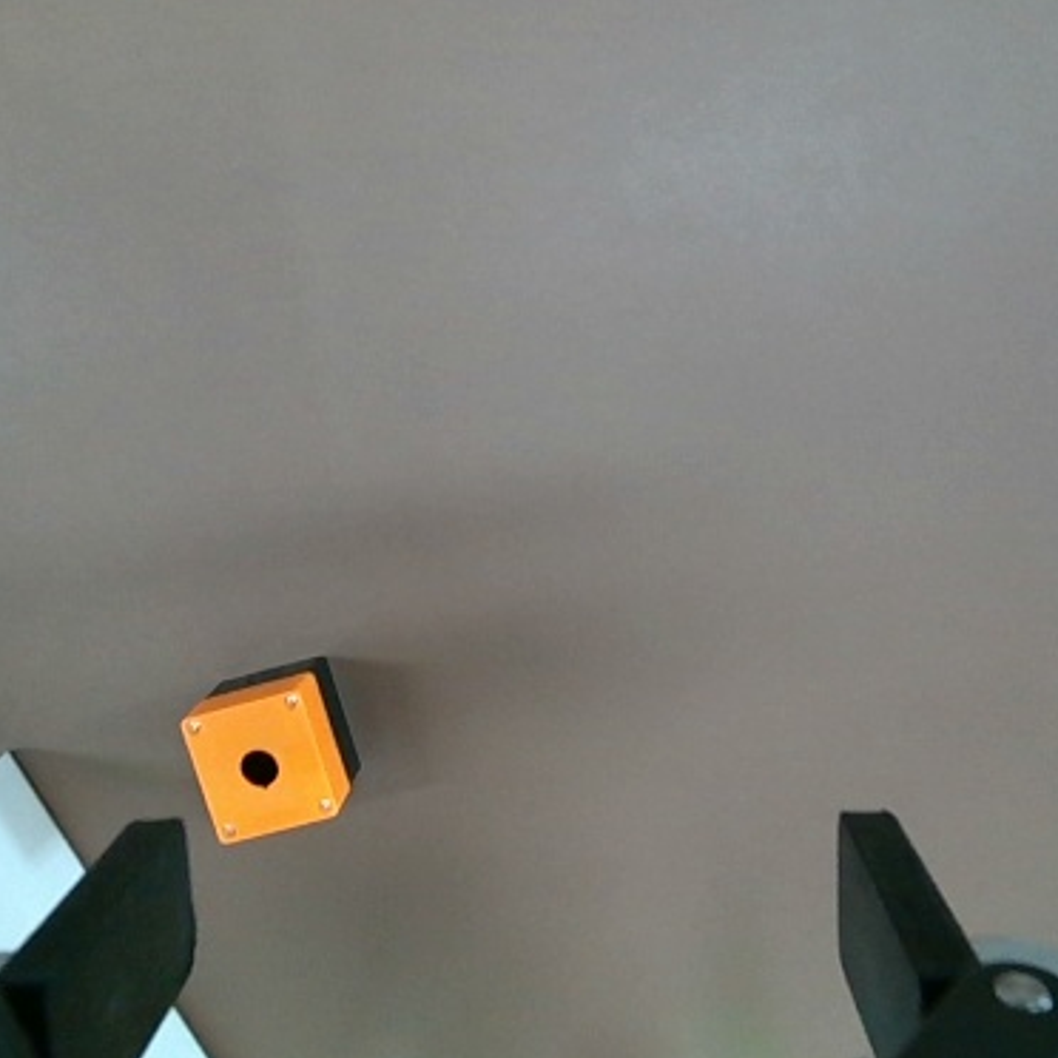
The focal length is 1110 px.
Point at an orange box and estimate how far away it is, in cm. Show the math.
Location: (268, 740)
Endpoints: (196, 773), (349, 728)
Size in the image = √((349 - 196)² + (773 - 728)²) = 159 px
Actual size ≈ 8.9 cm
Depth = focal length · actual size / size in the image = 1110 · 8.9 / 159 = 62.1 cm
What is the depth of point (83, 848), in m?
0.696
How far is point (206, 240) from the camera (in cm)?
64.8
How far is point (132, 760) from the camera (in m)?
0.688
